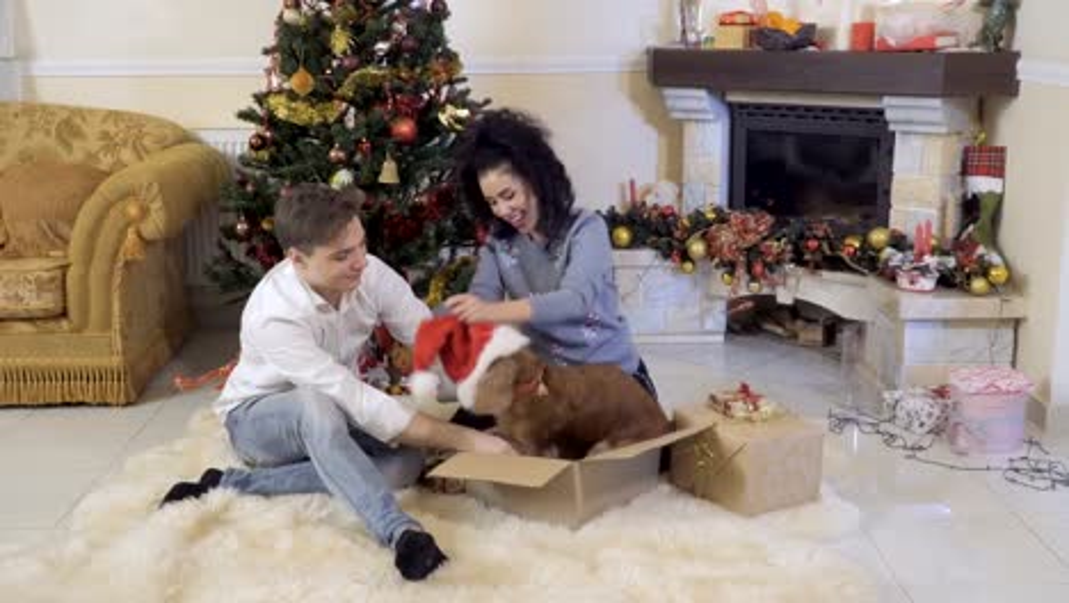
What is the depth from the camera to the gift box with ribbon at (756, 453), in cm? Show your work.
Edges: (671, 460), (822, 460)
True size across the line of sight ≈ 35.2 cm
Size in pixels = 822 - 671 = 151 px
Focal length ≈ 1210 px
Distance = focal length · true size / size in pixels = 1210 · 35.2 / 151 = 282.1 cm
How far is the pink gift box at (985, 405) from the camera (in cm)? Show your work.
Edges: (990, 365), (990, 454)
True size across the line of sight ≈ 24.5 cm
Size in pixels = 454 - 365 = 89 px
Distance = focal length · true size / size in pixels = 1210 · 24.5 / 89 = 333.1 cm
